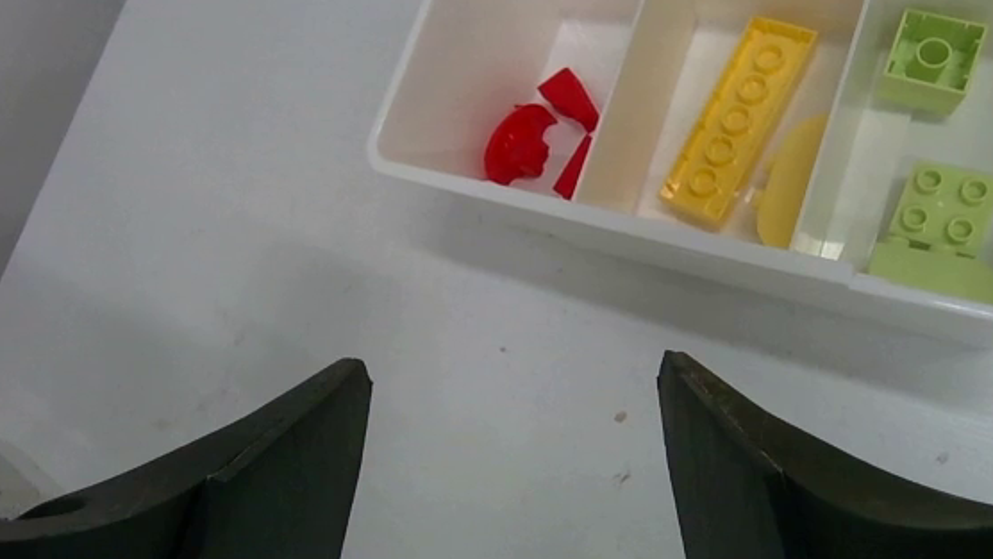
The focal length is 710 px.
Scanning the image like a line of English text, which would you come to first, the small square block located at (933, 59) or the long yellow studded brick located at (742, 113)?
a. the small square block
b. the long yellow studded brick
b. the long yellow studded brick
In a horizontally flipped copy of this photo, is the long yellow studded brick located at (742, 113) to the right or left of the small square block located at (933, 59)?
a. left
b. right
b. right
